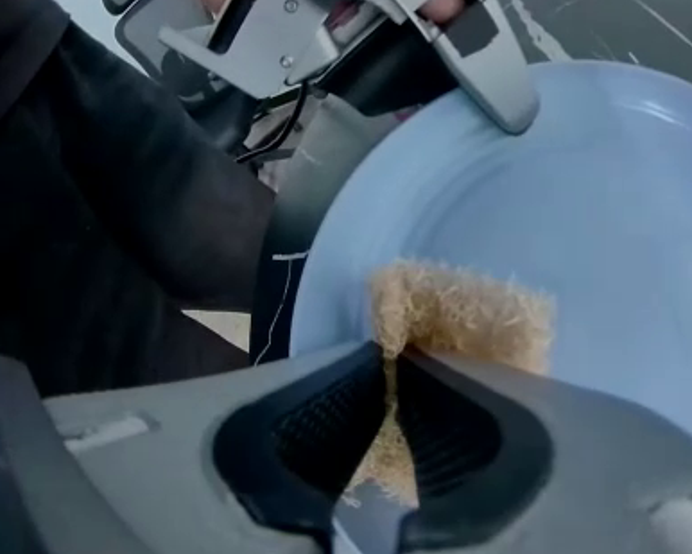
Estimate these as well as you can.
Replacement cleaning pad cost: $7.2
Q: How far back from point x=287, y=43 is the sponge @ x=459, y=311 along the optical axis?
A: around 31 millimeters
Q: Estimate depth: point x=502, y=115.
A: around 100 millimeters
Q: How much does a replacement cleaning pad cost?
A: $7.2
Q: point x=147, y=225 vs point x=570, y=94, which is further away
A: point x=147, y=225
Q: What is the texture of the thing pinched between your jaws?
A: It looks rough and fibrous, with many fine tangled strands.
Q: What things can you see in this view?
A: A blue plate, a tan scrubbing sponge, gripper jaws, another gripper and dark clothing
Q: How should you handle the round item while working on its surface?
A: Keep it held steady by the rim and press only gently so it doesn't slip or tip.
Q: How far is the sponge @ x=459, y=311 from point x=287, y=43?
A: around 128 millimeters
